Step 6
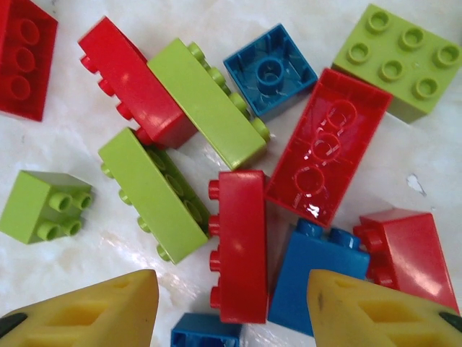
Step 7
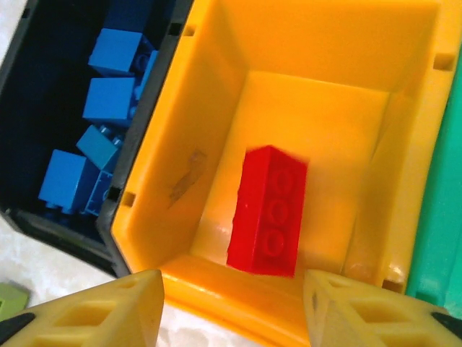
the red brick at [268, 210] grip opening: 3.5 cm
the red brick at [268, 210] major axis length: 6.2 cm
